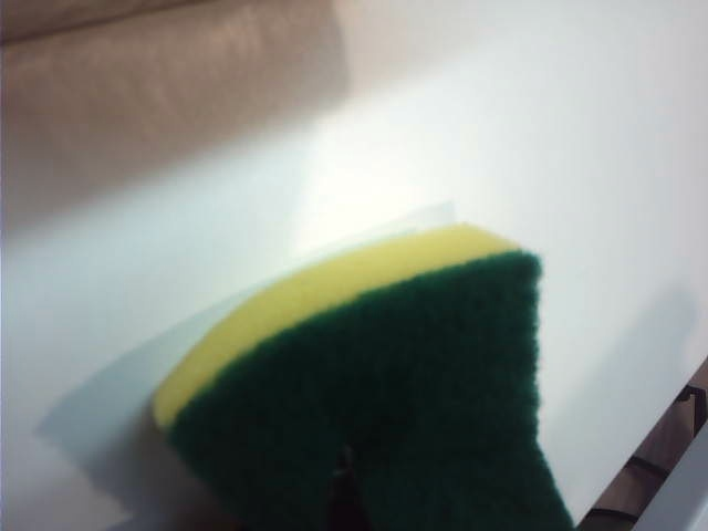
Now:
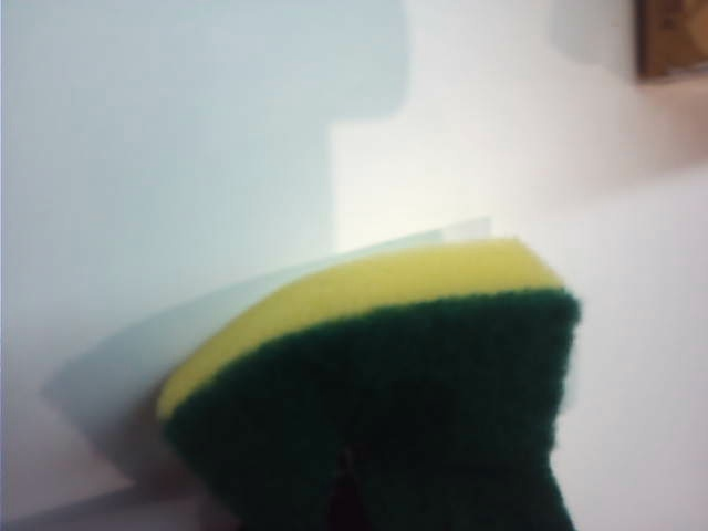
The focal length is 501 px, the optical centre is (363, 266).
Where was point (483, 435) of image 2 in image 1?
moved
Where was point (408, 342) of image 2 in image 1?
moved
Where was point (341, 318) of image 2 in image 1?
moved
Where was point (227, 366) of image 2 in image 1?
on the gripper
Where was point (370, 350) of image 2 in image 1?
moved
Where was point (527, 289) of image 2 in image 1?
moved
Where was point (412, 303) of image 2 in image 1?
moved
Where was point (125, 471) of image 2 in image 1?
moved
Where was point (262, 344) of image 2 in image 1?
moved
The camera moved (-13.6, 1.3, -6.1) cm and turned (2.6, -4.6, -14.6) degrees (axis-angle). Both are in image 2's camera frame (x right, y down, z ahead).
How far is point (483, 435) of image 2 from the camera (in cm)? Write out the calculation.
Same point in image 1: it moved, so can't triangulate
Estimated depth ≈ 8.8 cm
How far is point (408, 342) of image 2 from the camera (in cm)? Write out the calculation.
Same point in image 1: it moved, so can't triangulate
Estimated depth ≈ 8.1 cm
